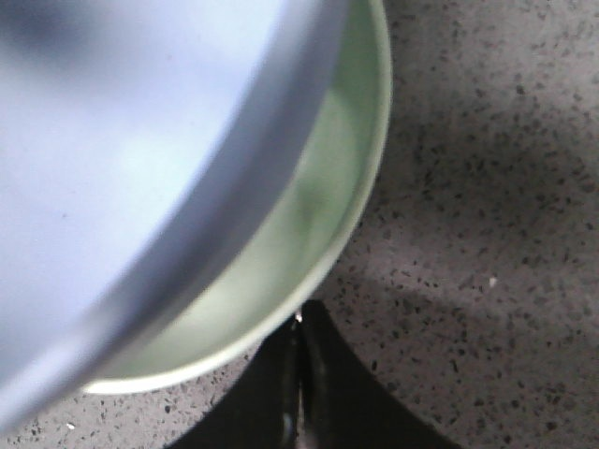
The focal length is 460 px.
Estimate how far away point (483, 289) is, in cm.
13.7
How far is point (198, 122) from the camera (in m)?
0.101
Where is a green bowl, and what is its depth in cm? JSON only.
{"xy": [296, 245], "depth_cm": 13.9}
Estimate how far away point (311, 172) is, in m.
0.145
